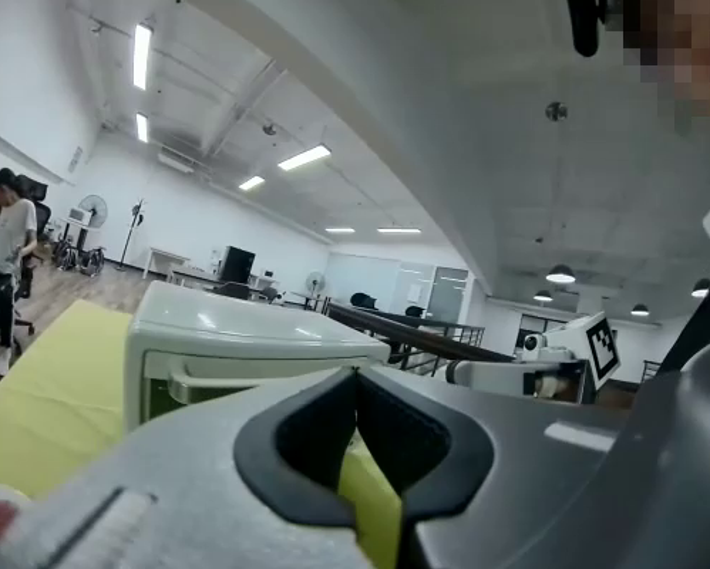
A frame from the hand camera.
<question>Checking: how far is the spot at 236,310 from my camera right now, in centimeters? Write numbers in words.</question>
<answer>thirty-five centimetres</answer>
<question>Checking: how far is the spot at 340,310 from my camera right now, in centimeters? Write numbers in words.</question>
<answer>one hundred thirty-two centimetres</answer>
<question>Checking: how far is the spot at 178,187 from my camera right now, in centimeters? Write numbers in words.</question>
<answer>four hundred thirty-seven centimetres</answer>
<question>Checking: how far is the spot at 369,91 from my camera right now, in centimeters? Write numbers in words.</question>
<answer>one hundred five centimetres</answer>
